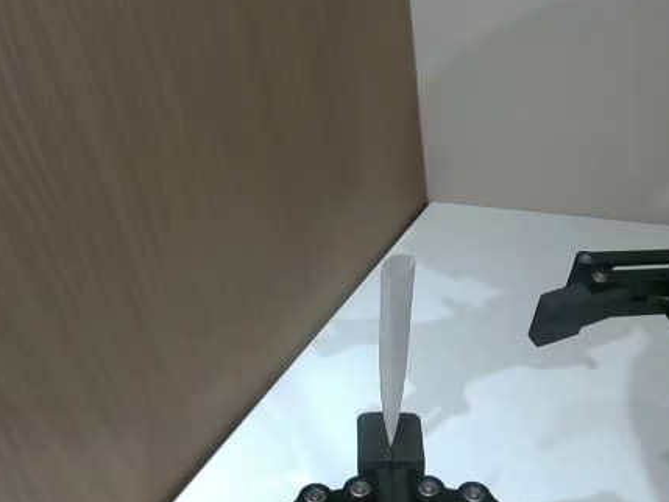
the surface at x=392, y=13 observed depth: 66.0 centimeters
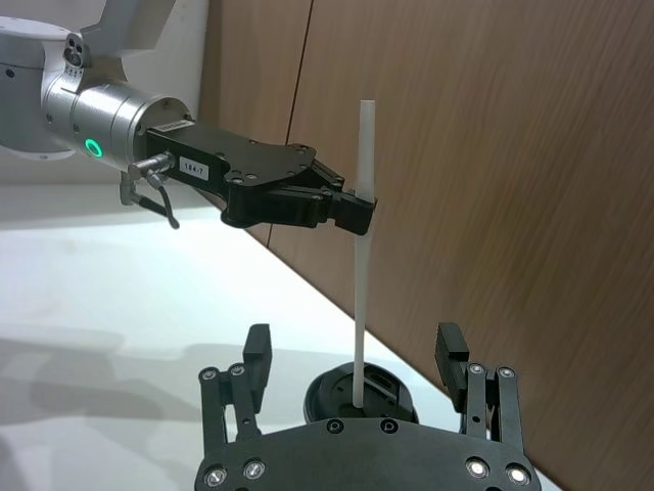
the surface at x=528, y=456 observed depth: 42.4 centimeters
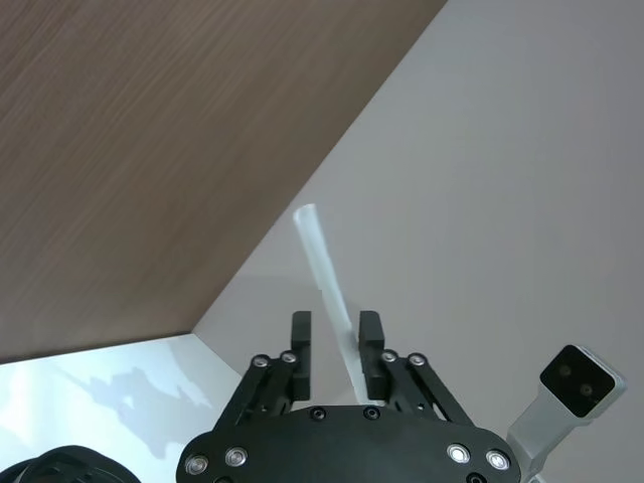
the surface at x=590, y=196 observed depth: 68.4 centimeters
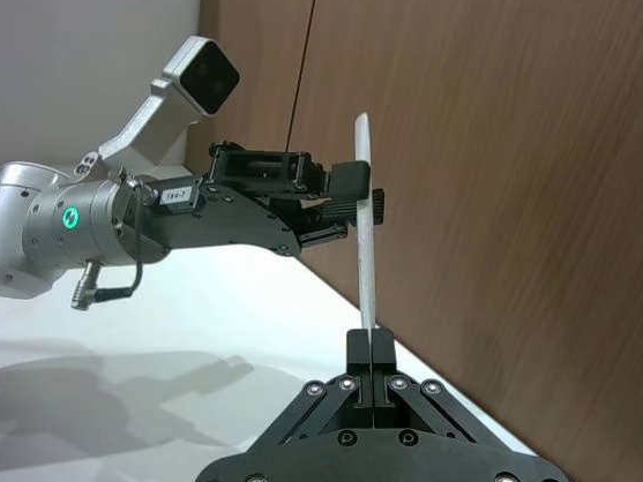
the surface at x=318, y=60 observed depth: 62.3 centimeters
